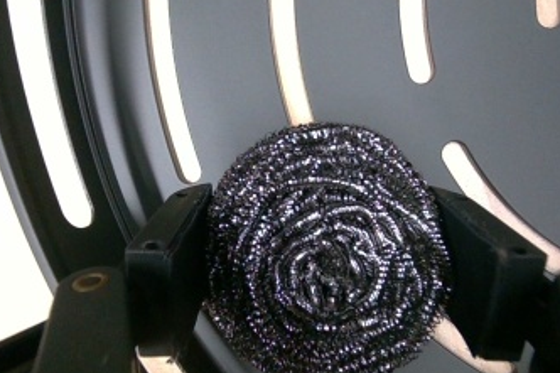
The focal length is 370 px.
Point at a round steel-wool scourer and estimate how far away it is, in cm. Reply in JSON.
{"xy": [328, 259], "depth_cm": 6.6}
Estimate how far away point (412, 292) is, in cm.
6.8
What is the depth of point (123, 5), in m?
0.118
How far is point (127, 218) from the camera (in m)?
0.125
